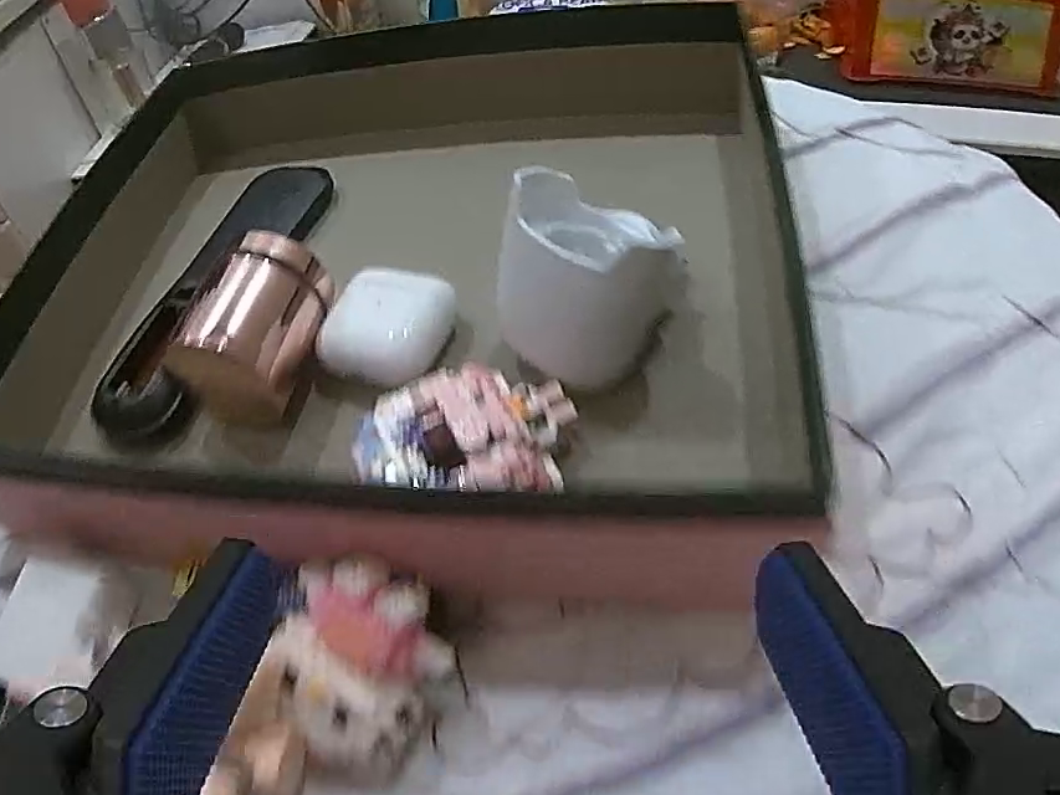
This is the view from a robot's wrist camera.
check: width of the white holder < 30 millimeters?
no
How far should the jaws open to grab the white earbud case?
42 millimeters
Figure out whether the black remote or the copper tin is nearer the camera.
the copper tin
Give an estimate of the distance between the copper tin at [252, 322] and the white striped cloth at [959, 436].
225 millimeters
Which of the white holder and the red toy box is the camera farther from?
the red toy box
